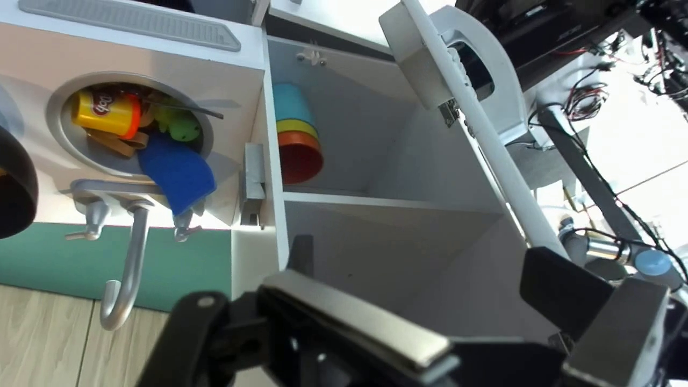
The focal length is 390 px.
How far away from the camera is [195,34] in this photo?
408 mm

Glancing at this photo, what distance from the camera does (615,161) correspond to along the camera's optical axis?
252.5 cm

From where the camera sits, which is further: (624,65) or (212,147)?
(624,65)

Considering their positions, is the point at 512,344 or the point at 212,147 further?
the point at 212,147

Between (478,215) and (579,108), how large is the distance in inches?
82.46

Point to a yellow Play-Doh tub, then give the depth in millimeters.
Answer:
[102, 111], 412 millimeters

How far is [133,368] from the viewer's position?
1516 mm

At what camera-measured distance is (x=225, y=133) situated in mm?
468

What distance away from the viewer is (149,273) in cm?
156.2

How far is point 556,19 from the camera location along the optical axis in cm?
158.0

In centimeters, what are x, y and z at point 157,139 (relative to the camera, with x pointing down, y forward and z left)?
(-6.8, 47.5, 22.7)

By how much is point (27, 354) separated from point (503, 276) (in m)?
1.558

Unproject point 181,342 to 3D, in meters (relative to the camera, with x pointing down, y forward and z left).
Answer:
(0.036, 0.096, 0.040)

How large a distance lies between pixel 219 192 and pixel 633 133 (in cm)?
260.0

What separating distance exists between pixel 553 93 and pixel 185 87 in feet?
6.790

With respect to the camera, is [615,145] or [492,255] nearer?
[492,255]

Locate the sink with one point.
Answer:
(55, 118)

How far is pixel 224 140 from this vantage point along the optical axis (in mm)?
476

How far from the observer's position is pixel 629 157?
8.195ft
